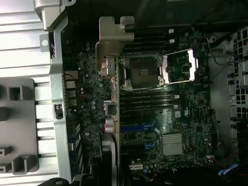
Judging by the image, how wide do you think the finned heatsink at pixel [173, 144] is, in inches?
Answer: In reality, the finned heatsink at pixel [173, 144] is 1.7 in wide.
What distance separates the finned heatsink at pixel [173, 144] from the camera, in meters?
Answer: The camera sees the finned heatsink at pixel [173, 144] at a depth of 0.387 m.
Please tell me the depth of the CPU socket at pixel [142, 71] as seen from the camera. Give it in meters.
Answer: From the viewpoint of this photo, the CPU socket at pixel [142, 71] is 0.385 m away.
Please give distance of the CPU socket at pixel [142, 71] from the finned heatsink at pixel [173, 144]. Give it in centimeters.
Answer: Between the CPU socket at pixel [142, 71] and the finned heatsink at pixel [173, 144], the distance is 16.8 cm.
